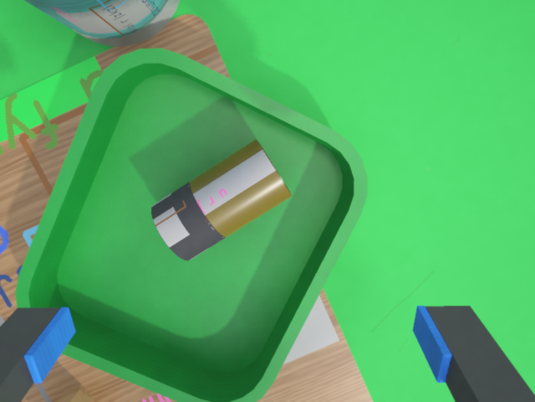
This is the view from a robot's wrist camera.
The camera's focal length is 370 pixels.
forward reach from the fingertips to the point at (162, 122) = 10.6 cm
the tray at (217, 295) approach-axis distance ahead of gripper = 8.2 cm
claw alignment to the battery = left by 1.5 cm, up by 0.8 cm
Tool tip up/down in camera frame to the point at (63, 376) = down
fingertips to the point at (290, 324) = 8.1 cm
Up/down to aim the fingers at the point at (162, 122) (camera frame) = up
